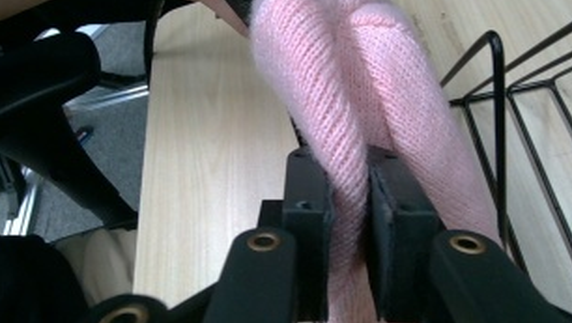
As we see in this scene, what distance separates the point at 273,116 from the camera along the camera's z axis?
0.344 meters

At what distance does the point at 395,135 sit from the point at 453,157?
0.018 meters

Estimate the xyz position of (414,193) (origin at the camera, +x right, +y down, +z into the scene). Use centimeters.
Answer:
(2.6, 0.6, 8.1)

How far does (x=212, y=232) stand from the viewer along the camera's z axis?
312mm

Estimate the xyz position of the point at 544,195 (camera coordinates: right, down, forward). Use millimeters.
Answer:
(169, 22, 258)

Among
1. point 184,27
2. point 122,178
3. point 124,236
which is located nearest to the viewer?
point 184,27

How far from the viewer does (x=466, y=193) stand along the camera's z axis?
11.3cm

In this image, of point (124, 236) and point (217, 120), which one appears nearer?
point (217, 120)

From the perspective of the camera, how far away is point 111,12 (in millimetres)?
1189

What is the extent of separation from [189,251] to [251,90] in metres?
0.147

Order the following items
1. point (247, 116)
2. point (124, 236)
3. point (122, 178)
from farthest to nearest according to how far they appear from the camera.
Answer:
point (122, 178) → point (124, 236) → point (247, 116)

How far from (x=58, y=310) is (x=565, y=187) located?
0.442 meters

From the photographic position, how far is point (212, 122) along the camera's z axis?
360 mm

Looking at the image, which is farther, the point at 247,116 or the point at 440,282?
the point at 247,116

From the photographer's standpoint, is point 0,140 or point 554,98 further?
point 0,140

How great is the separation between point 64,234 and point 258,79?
42.79 inches

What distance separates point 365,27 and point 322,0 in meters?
0.013

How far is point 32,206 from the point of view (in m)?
1.273

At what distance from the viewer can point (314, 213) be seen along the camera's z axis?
0.076m

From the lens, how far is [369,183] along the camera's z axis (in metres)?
0.092

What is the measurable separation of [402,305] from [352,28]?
6.9 centimetres

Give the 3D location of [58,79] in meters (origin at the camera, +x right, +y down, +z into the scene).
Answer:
(-0.208, -0.076, 0.376)

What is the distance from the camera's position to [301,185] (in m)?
0.085
